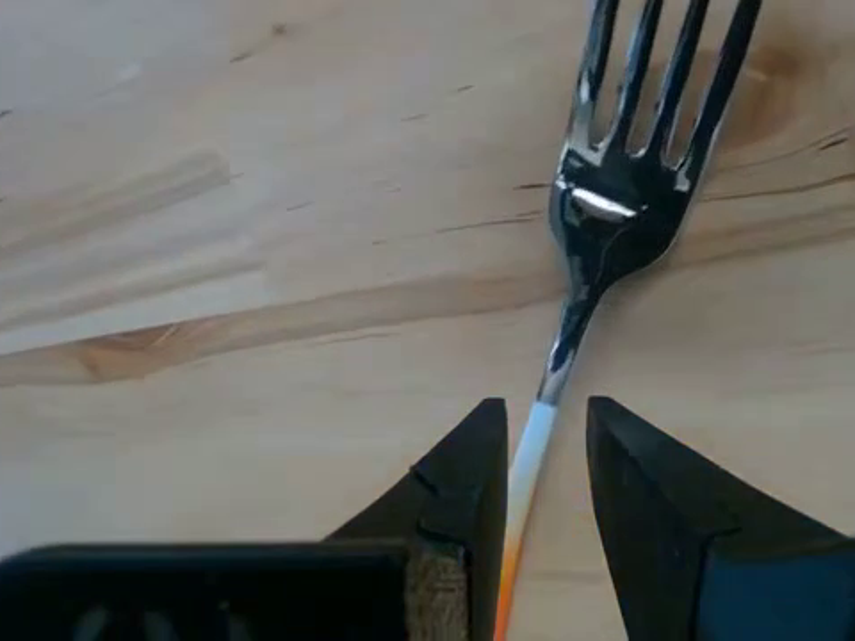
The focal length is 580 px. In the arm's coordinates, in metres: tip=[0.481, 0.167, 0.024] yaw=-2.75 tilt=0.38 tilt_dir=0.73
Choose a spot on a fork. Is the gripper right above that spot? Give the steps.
Fork: pixel (620, 178)
Spot straight below the gripper: (585, 351)
Error right in the image ≈ 0.004 m
Error up in the image ≈ 0.041 m
Image right, in the arm's axes = (cos(yaw), sin(yaw)) = (cos(-2.75), sin(-2.75)) = (-0.924, -0.382)
Image up, in the arm's axes = (-sin(yaw), cos(yaw)) = (0.382, -0.924)
Move = error right × image right + error up × image up = 0.004 × (-0.924, -0.382) + 0.041 × (0.382, -0.924) = (0.012, -0.039) m
New position = tip + move = (0.481, 0.167) + (0.012, -0.039) = (0.493, 0.128) m
Length of the move = √(0.012² + (-0.039)²) = 0.041 m
Lined up (within 0.02 m)? 0.041 ≥ 0.02, so no
